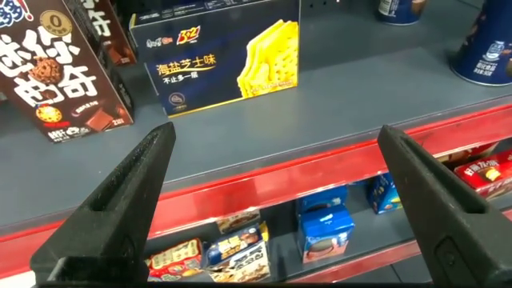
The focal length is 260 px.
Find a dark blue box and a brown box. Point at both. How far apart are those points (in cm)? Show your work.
Dark blue box: at (224, 59), depth ≈ 26.7 cm
Brown box: at (55, 72), depth ≈ 23.2 cm
Offset in the image plane ≈ 14.9 cm
Depth offset = 26.7 − 23.2 = 3.5 cm
Straight-line distance = √(offset in the image plane² + depth offset²) = √(14.9² + 3.5²) = 15.3 cm
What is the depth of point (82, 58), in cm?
23.2
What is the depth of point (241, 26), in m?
0.249
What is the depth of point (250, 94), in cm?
30.6
